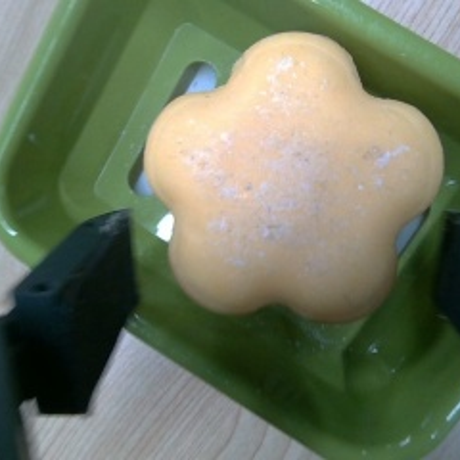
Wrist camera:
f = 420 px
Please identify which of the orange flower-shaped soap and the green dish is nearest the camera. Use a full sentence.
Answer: Weighing the orange flower-shaped soap against the green dish for camera distance, the nearer is the orange flower-shaped soap.
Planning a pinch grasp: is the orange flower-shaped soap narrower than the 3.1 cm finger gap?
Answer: nope
